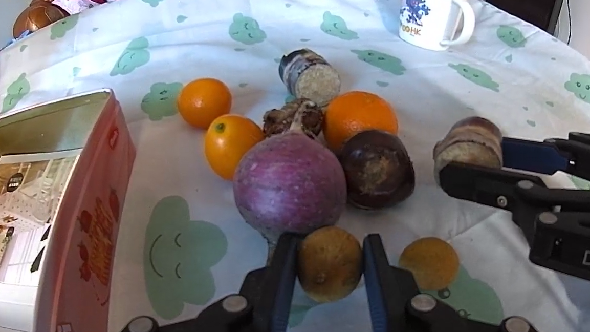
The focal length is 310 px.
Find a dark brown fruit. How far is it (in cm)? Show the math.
Position in the image: (376, 167)
Opposite edges: (366, 130), (387, 207)
Size in pixels = sqrt((387 - 366)**2 + (207 - 130)**2) = 80 px
True size ~ 4.1 cm
Distance = focal length * true size / size in pixels = 310 * 4.1 / 80 = 15.9 cm
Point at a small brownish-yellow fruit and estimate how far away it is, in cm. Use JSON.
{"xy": [329, 273], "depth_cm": 10.6}
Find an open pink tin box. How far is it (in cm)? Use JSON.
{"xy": [98, 173], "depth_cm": 12.5}
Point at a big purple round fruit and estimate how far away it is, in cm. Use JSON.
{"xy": [289, 185], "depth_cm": 11.6}
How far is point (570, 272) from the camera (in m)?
0.078
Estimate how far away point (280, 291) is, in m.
0.085
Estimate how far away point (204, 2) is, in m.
0.340
